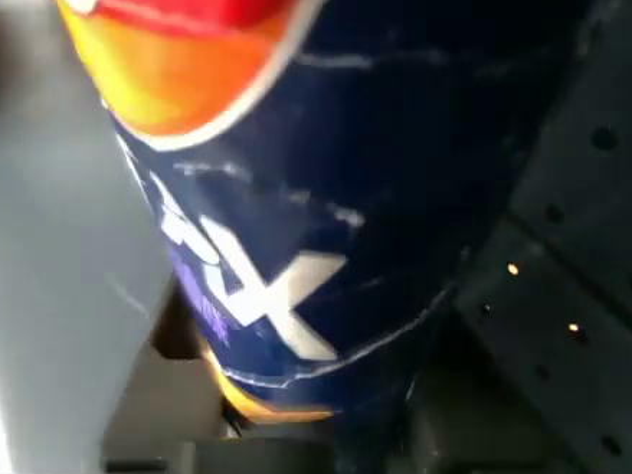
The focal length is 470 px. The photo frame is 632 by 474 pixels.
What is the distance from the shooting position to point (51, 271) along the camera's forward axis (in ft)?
0.707

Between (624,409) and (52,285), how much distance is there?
222 mm

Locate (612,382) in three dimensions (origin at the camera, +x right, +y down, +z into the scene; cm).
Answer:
(8.4, 4.2, 14.6)

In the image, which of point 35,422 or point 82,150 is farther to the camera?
point 82,150

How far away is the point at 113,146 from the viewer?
27.5 cm

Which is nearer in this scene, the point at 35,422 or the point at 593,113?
the point at 593,113

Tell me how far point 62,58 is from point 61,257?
7.23 inches

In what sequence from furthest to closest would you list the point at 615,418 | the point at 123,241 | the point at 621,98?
the point at 123,241 > the point at 615,418 > the point at 621,98

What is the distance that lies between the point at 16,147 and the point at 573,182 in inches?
11.25

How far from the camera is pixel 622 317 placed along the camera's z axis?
13.7 cm

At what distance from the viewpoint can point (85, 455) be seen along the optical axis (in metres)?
0.167

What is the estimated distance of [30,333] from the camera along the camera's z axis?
194mm

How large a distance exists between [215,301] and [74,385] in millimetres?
155

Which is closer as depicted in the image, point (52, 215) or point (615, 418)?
point (615, 418)

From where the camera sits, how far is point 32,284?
8.28 inches

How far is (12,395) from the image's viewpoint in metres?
0.177

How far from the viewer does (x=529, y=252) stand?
0.153 meters

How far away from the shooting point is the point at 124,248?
8.96 inches

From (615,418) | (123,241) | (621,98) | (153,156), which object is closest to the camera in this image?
(153,156)

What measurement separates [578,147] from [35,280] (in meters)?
0.220

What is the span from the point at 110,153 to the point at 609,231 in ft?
0.812

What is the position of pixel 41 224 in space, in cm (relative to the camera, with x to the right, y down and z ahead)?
(-14.4, -0.7, 23.4)

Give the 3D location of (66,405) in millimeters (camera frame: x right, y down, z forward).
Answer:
(-98, 66, 177)
